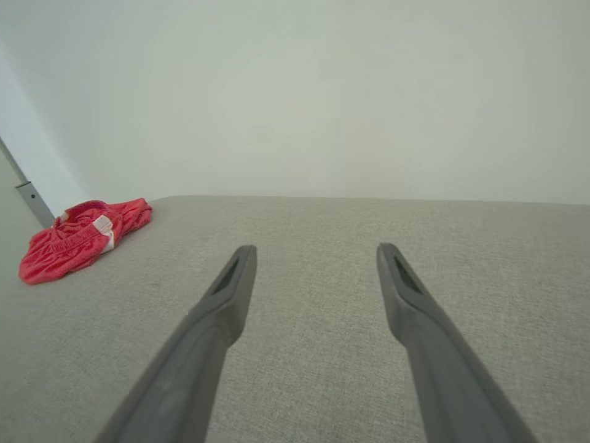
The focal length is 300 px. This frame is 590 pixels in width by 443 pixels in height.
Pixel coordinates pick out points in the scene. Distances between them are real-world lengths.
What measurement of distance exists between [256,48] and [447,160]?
409mm

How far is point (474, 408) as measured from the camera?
0.05m

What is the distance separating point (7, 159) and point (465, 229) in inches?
49.90

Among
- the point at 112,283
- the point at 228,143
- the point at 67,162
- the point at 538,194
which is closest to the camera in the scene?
the point at 112,283

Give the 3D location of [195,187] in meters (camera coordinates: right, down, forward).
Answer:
(-0.264, -0.089, 0.852)

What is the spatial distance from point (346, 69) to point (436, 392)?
0.57 meters

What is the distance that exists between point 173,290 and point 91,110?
2.641 feet

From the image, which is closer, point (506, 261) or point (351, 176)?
point (506, 261)

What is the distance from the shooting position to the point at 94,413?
0.747 feet

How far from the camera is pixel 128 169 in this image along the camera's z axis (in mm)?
942

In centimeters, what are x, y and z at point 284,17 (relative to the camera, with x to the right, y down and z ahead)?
(-1.7, -35.1, 54.8)

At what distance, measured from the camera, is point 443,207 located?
35.6 cm

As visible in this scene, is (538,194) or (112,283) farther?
(538,194)

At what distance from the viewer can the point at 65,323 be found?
33.0 cm

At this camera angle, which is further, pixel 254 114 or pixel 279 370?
pixel 254 114

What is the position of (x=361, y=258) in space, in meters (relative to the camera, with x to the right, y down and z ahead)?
(0.066, 0.036, 0.296)

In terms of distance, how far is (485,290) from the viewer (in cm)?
22.2

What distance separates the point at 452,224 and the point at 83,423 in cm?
37.3

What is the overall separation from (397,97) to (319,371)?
0.47 m

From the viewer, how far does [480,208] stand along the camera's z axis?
0.34 meters

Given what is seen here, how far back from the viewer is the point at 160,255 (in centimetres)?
40.1

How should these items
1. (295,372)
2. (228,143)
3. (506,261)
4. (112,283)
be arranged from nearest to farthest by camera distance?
1. (295,372)
2. (506,261)
3. (112,283)
4. (228,143)

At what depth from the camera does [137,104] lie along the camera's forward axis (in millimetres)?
806
